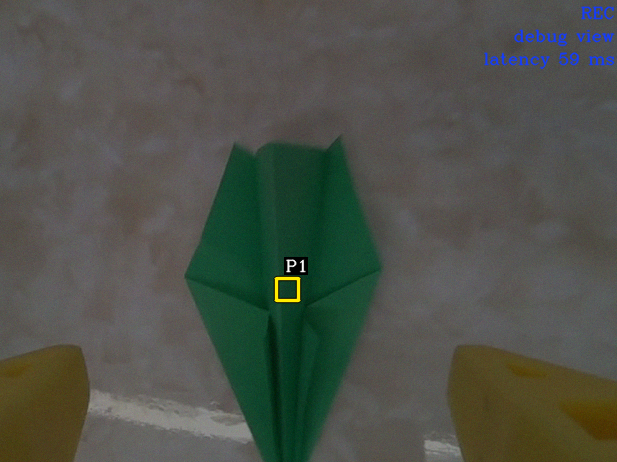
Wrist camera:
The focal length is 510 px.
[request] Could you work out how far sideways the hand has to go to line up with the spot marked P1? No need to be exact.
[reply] Right by 0.01 metres
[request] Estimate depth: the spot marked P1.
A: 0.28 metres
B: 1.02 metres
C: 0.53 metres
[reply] A
